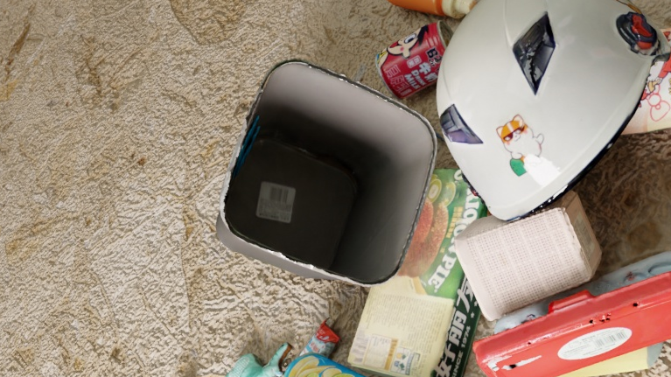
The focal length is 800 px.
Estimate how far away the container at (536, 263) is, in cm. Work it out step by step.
Edge pixels: (465, 277), (590, 224)
Actual span ≈ 13.1 cm
Span in pixels = √((590 − 465)² + (277 − 224)²) = 136 px
Distance from the camera = focal length × actual span / span in pixels = 800 × 13.1 / 136 = 77.1 cm
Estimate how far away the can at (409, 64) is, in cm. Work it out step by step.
Edge pixels: (378, 72), (452, 31)
Actual span ≈ 10.5 cm
Span in pixels = √((452 − 378)² + (72 − 31)²) = 85 px
Distance from the camera = focal length × actual span / span in pixels = 800 × 10.5 / 85 = 98.8 cm
